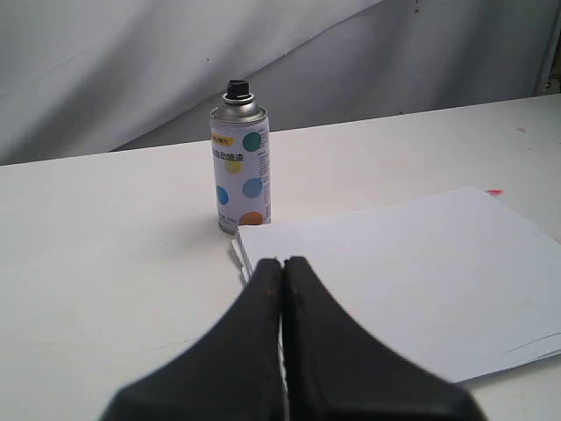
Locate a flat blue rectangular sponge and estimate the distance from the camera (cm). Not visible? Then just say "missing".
missing
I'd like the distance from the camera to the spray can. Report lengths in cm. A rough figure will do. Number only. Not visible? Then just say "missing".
43
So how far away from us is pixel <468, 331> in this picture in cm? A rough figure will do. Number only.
35
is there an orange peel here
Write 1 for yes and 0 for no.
0
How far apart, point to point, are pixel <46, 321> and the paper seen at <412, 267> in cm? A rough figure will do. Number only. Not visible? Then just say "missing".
33
